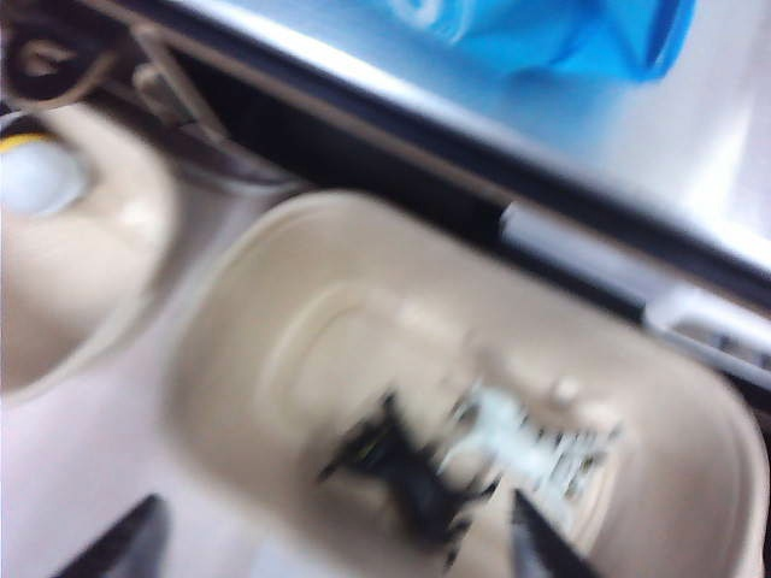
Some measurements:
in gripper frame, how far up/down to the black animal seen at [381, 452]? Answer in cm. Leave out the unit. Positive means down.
8
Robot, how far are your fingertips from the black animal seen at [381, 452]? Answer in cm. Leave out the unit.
11
